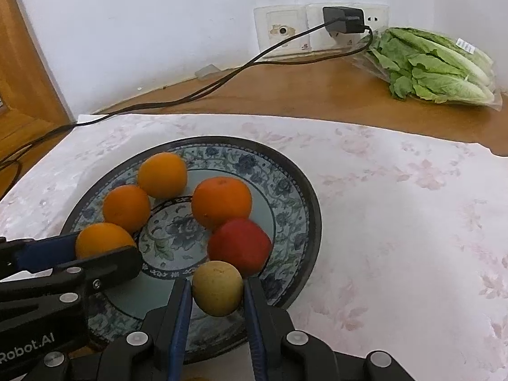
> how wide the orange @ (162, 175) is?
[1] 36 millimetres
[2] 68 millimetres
[1] 36 millimetres
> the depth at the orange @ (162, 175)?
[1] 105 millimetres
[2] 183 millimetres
[2] 183 millimetres
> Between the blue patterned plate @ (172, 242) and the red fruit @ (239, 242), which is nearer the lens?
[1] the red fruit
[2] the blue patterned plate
[1] the red fruit
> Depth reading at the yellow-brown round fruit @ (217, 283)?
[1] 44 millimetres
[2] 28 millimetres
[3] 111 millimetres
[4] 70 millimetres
[3] 111 millimetres
